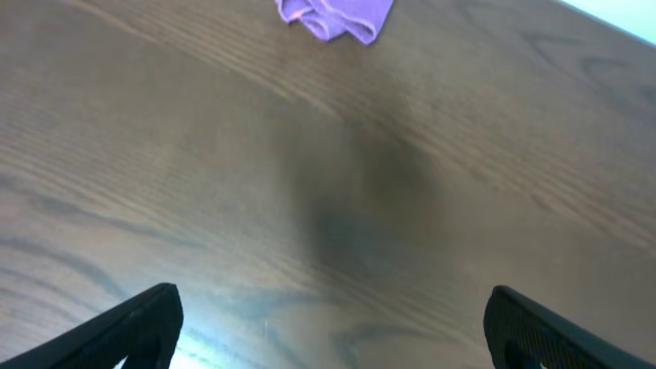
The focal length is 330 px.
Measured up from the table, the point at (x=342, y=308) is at 0.0 centimeters.
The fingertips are 22.9 centimeters off the table.
